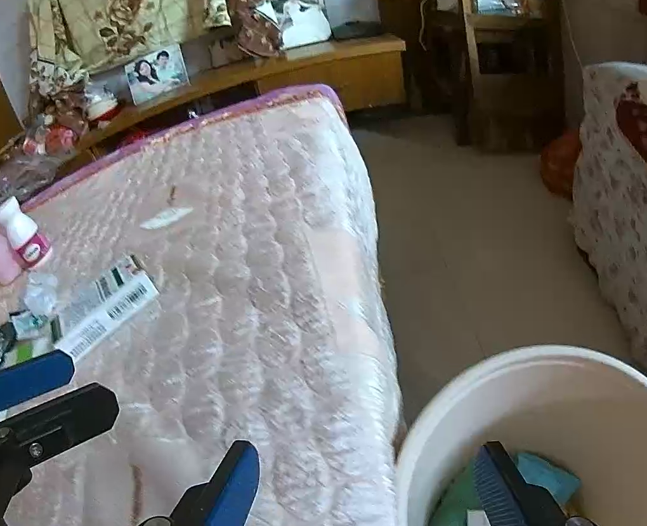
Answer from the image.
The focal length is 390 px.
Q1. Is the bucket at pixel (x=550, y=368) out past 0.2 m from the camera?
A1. yes

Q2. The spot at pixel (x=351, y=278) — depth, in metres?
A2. 0.280

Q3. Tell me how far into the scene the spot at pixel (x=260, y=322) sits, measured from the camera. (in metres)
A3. 0.262

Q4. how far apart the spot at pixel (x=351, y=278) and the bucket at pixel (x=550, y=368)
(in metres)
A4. 0.185

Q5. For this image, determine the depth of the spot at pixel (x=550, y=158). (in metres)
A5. 1.036

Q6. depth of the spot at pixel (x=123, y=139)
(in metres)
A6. 1.434

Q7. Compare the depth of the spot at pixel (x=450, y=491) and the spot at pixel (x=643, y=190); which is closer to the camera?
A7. spot at pixel (x=450, y=491)

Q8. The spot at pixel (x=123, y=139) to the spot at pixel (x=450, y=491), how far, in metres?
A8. 1.655

